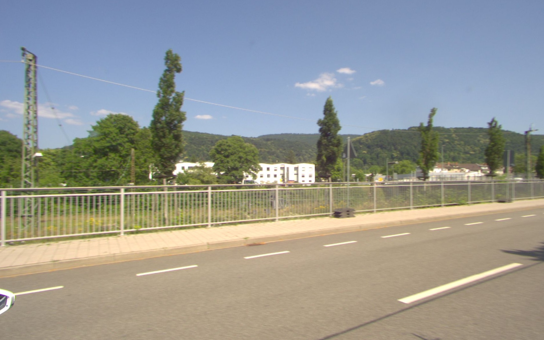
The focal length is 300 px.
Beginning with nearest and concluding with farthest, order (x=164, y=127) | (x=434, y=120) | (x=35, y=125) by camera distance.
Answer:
(x=164, y=127), (x=434, y=120), (x=35, y=125)

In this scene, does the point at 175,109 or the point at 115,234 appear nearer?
the point at 115,234

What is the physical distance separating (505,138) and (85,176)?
83.5 m

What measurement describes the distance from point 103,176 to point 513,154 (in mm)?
81720

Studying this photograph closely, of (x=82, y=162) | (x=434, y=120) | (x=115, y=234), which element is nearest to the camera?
(x=115, y=234)

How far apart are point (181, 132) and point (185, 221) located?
3.17 meters

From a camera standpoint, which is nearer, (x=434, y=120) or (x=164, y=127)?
(x=164, y=127)

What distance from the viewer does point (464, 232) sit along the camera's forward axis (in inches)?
333

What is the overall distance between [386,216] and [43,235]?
445 inches

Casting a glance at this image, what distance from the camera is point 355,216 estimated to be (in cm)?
1143

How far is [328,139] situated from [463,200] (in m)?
8.76

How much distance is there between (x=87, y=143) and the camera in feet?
256

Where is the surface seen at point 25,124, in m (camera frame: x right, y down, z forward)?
(-15.35, -2.72, 19.03)

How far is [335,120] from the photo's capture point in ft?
44.9

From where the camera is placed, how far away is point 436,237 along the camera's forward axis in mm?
7897

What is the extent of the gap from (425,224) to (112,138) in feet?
272

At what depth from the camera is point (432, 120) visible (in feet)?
55.5

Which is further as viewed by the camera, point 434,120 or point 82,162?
point 82,162

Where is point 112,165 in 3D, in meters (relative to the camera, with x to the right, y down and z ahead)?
(-41.59, -1.17, 79.17)

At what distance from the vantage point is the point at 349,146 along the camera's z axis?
11.6 m

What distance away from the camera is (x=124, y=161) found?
81.0 meters

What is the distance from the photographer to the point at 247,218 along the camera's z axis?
10.3 metres

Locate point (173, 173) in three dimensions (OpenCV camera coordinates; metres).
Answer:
(-3.51, 0.10, 10.70)
